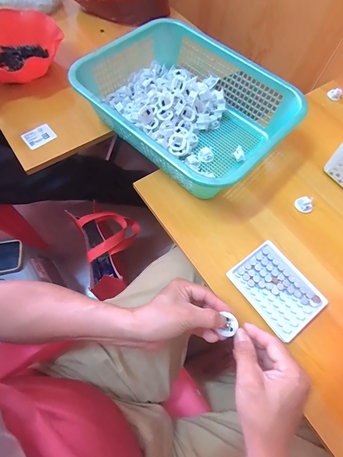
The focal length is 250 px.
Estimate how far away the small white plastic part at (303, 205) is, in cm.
46.8
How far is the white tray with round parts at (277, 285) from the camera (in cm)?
39.2
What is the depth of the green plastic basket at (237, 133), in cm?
49.6
